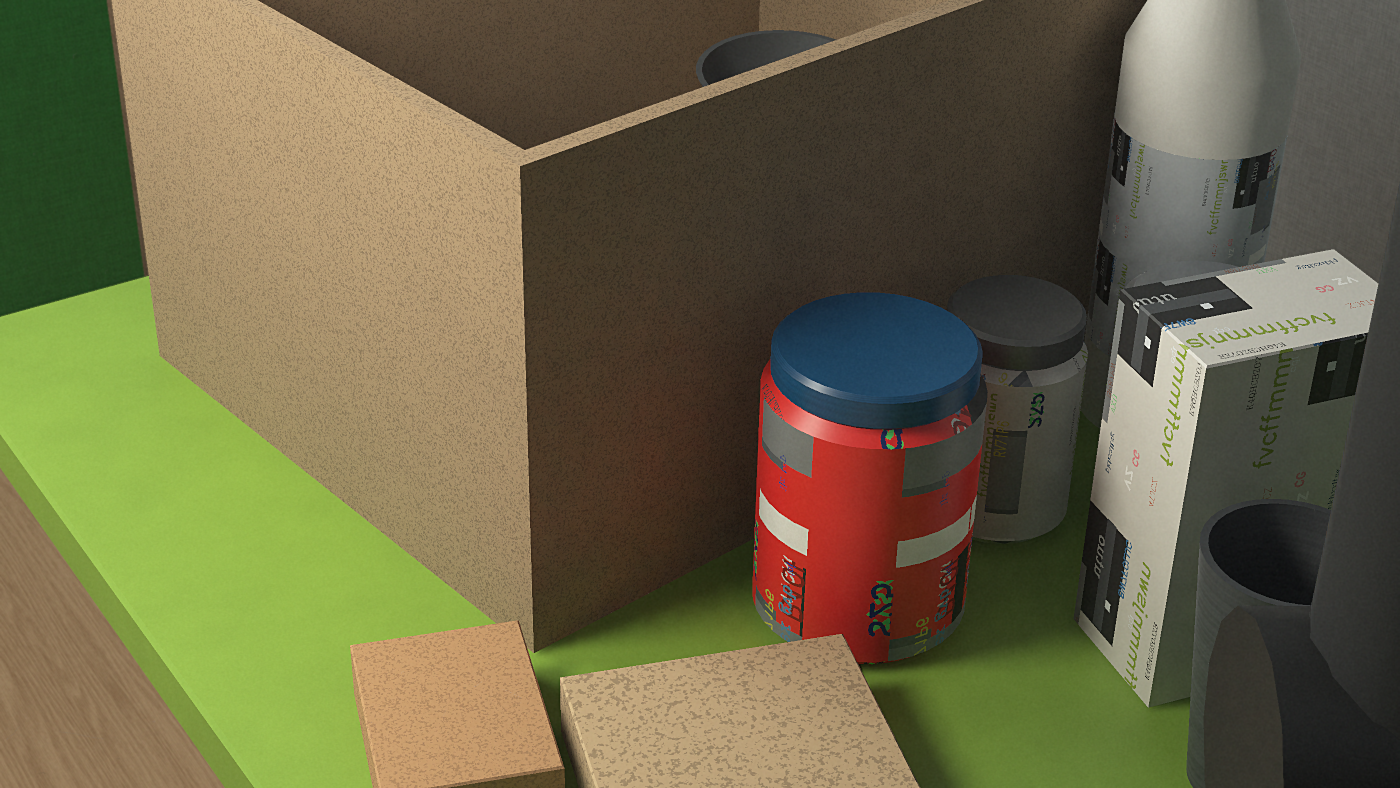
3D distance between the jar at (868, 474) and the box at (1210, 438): 13 cm
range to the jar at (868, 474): 82 cm
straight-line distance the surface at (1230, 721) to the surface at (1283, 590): 18 cm
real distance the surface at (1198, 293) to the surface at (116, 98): 224 cm
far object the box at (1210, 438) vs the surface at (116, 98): the surface at (116, 98)
